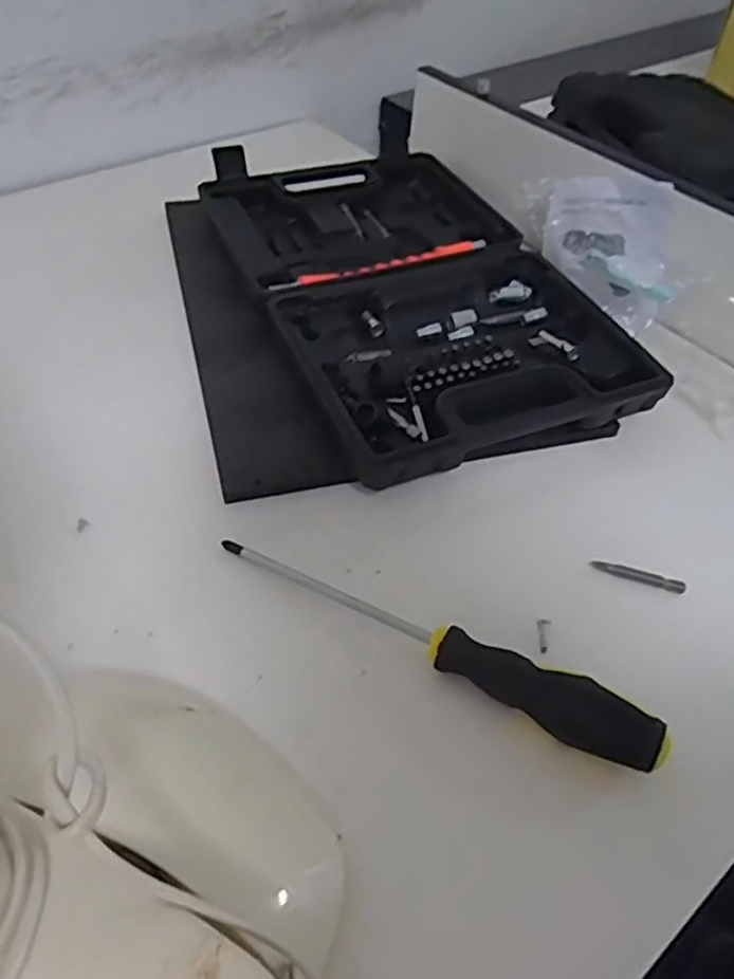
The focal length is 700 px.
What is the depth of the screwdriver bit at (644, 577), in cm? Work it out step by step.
Endpoints: (590, 562), (686, 589)
Actual size: about 5.2 cm
Apparent size = sqrt((686 - 590)^2 + (589 - 562)^2) = 100 px
Distance = focal length * actual size / apparent size = 700 * 5.2 / 100 = 36.4 cm
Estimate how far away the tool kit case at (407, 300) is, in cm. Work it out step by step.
Endpoints: (214, 154), (668, 389)
Actual size: about 36.8 cm
Apparent size = sqrt((668 - 214)^2 + (389 - 154)^2) = 511 px
Distance = focal length * actual size / apparent size = 700 * 36.8 / 511 = 50.4 cm
